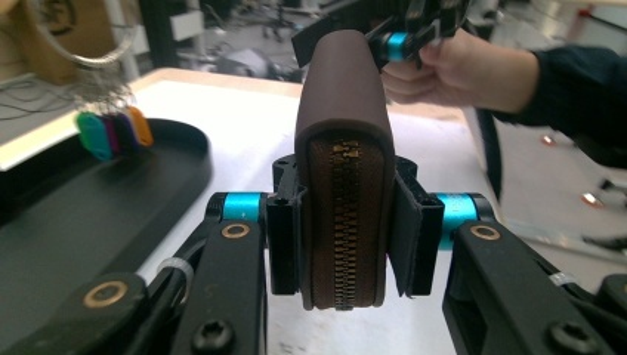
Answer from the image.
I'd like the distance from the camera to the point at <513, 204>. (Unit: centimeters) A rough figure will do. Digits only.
145
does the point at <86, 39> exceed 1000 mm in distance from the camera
Yes.
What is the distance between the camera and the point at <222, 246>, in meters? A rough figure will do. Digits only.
0.07
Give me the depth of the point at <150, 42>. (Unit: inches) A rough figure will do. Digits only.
48
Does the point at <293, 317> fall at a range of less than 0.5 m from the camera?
Yes.
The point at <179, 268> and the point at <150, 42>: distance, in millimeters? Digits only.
1398
